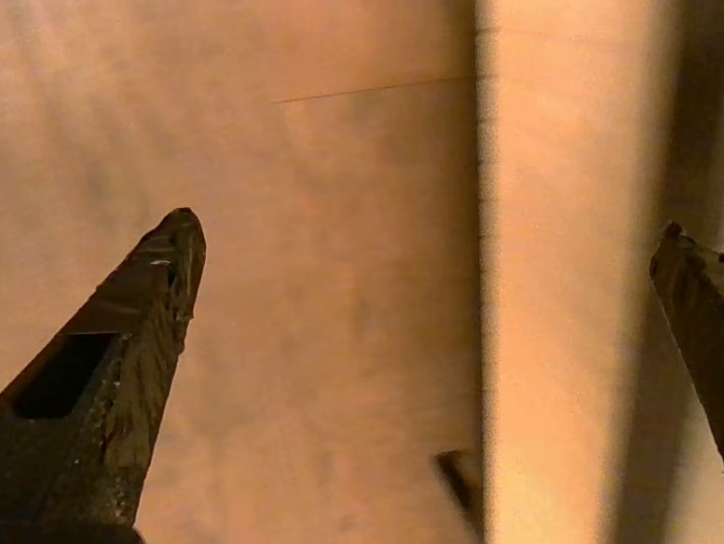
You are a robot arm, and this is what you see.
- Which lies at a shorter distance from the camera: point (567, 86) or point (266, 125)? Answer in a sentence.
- Point (567, 86) and point (266, 125) differ in depth, and the closer of them is point (567, 86).
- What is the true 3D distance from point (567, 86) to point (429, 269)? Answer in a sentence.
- Measured in 3D, the distance from point (567, 86) to point (429, 269) is 25.0 cm.
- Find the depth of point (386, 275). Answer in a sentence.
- The camera is separated from point (386, 275) by 46.0 cm.
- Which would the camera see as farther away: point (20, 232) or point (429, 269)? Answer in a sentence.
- Checking point (20, 232) against point (429, 269), the farther from the camera turns out to be point (429, 269).
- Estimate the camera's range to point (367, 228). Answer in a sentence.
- The camera depth at point (367, 228) is 44.1 cm.
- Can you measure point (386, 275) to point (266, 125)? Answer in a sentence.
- The real-world distance between point (386, 275) and point (266, 125) is approximately 14.4 cm.
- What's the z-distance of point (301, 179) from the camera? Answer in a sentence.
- Point (301, 179) sits 41.2 cm from the camera.
